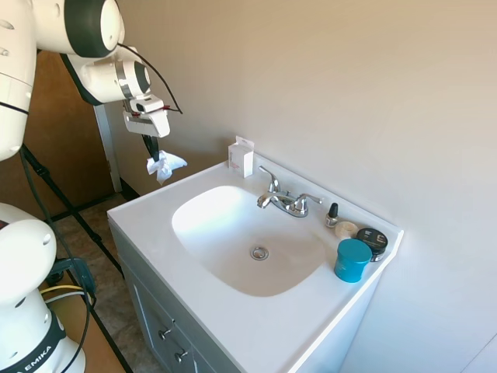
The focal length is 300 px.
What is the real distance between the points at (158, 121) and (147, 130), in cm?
7.3
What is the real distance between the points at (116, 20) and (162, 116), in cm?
34.2
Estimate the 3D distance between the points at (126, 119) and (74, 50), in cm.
39.9
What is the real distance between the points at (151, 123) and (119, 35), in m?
0.321
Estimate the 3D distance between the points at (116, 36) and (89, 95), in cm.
24.1
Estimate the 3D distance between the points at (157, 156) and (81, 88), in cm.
31.5
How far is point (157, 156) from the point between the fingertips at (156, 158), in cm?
1.2
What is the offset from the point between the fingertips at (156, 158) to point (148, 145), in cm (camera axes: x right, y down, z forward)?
-1.6, -4.0, -3.0
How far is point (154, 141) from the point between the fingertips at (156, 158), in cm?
6.8
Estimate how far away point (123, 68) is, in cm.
76.0
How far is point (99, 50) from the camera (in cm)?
59.0
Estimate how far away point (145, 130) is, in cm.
93.3
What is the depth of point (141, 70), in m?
0.781
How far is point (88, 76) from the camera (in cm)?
72.9
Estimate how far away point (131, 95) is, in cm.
80.0
